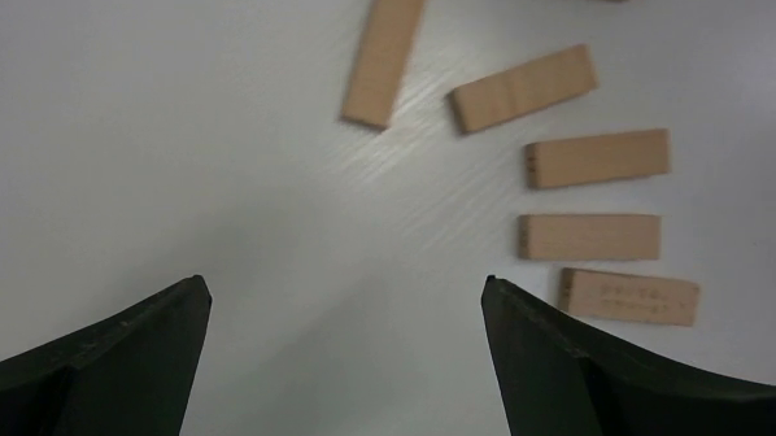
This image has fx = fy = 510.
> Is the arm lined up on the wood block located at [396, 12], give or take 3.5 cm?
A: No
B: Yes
B
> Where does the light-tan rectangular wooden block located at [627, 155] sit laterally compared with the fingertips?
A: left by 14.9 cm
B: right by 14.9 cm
B
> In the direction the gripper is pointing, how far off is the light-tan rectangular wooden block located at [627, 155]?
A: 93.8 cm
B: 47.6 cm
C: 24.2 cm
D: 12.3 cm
D
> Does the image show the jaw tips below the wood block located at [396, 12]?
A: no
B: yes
B
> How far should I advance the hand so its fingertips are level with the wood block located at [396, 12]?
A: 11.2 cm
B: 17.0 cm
B
